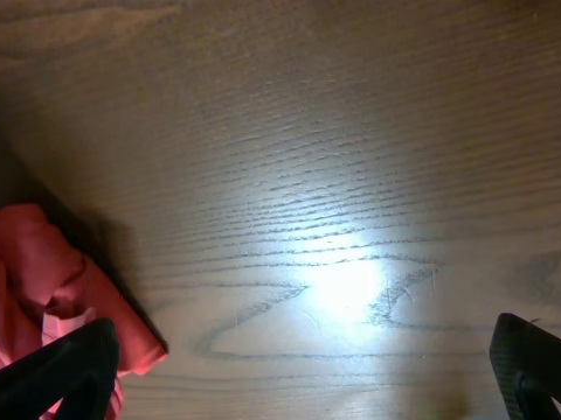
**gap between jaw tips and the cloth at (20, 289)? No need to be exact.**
~9 inches

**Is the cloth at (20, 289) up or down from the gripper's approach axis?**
down

